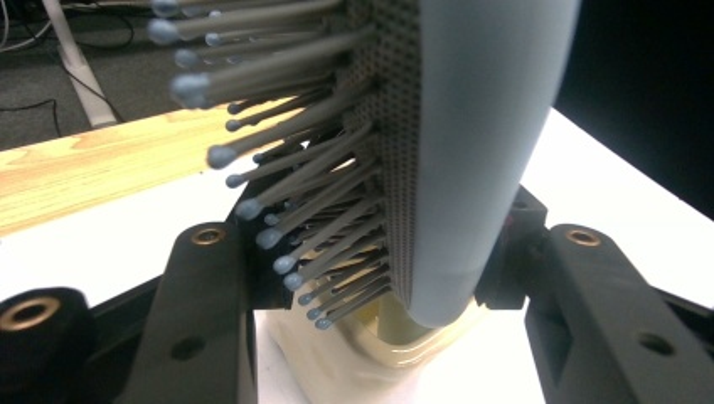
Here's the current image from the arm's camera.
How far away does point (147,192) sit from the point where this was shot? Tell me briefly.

Depth: 0.255 metres.

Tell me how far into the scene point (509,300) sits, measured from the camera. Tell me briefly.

I'd estimate 0.091 metres.

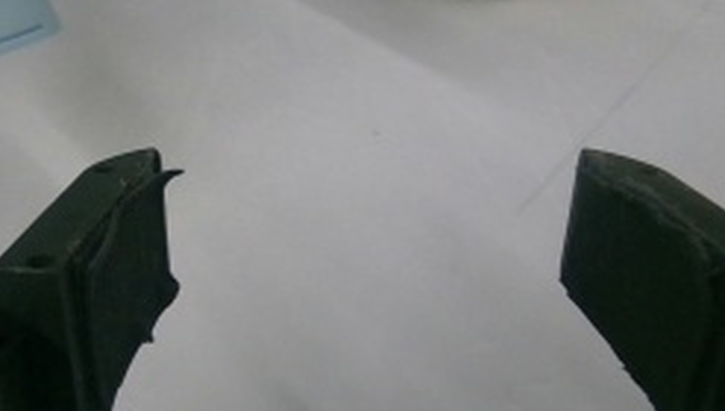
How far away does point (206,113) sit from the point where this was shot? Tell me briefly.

Depth: 0.231 metres.

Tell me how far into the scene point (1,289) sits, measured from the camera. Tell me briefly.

I'd estimate 0.067 metres.

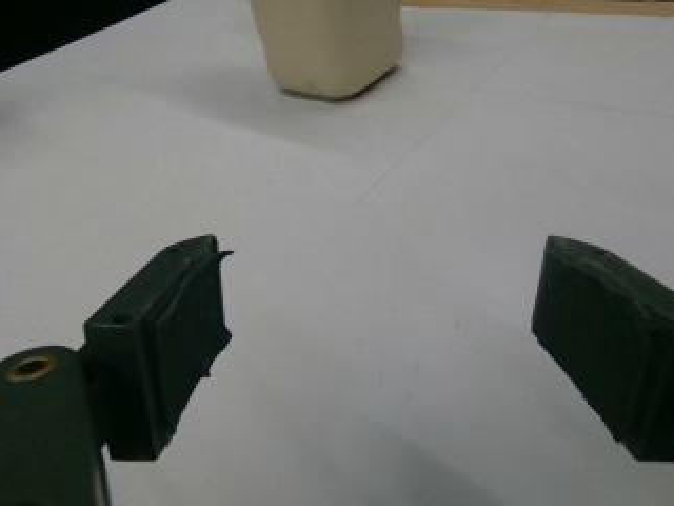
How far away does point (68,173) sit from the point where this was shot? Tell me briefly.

Depth: 0.301 metres.

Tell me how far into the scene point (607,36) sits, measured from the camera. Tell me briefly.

I'd estimate 0.319 metres.

